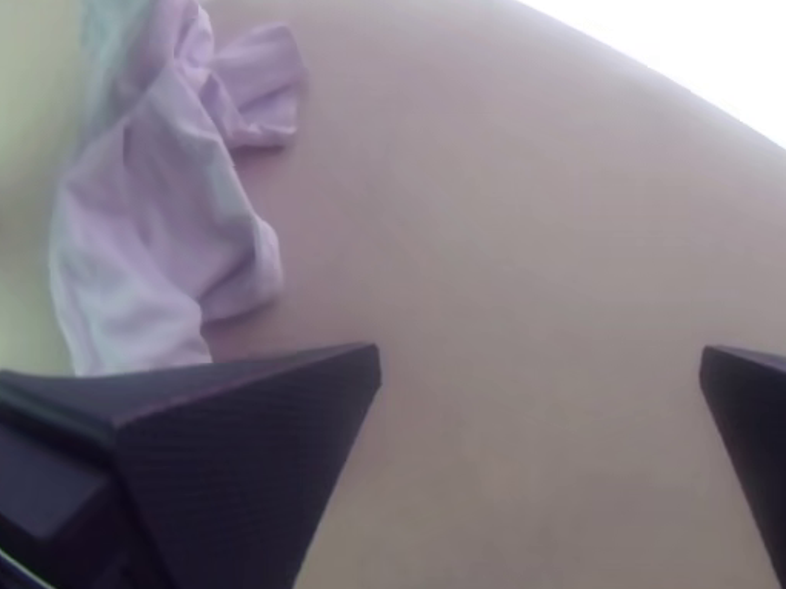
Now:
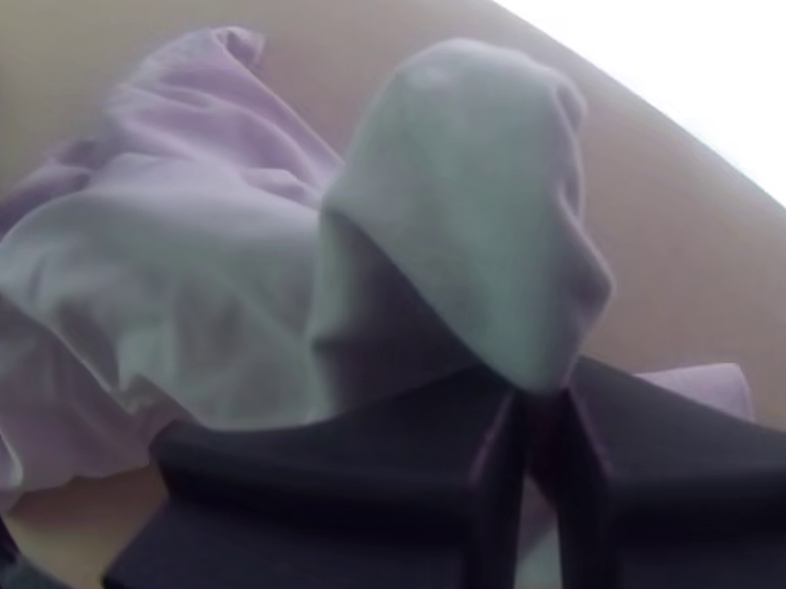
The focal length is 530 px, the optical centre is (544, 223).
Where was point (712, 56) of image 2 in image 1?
[753, 41]
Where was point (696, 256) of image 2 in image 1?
[751, 228]
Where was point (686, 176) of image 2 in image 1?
[738, 157]
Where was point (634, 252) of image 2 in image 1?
[698, 229]
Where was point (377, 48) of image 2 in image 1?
[457, 71]
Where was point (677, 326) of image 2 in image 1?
[739, 290]
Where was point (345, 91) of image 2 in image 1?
[435, 112]
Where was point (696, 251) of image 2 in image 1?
[751, 224]
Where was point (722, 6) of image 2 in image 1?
out of view
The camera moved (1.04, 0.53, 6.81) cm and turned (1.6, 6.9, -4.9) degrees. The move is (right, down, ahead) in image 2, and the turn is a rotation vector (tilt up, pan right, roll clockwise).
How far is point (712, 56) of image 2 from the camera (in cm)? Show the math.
Same point in image 1: (753, 41)
Lens distortion: too large to triangulate
Depth by eye ≈ 64.8 cm
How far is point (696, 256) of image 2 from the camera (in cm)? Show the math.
Same point in image 1: (751, 228)
Lens distortion: too large to triangulate
Depth by eye ≈ 43.5 cm
